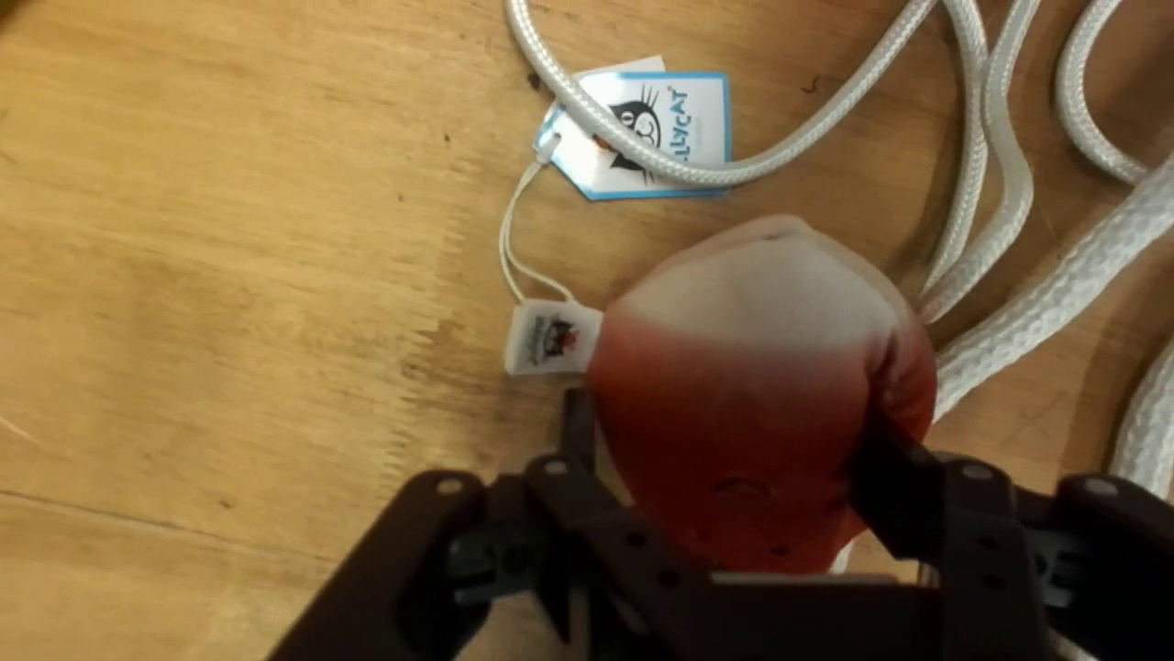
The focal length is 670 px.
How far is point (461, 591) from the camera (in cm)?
11.2
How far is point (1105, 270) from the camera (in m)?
0.181
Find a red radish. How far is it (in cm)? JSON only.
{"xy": [764, 338], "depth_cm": 14.3}
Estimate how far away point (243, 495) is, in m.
0.188
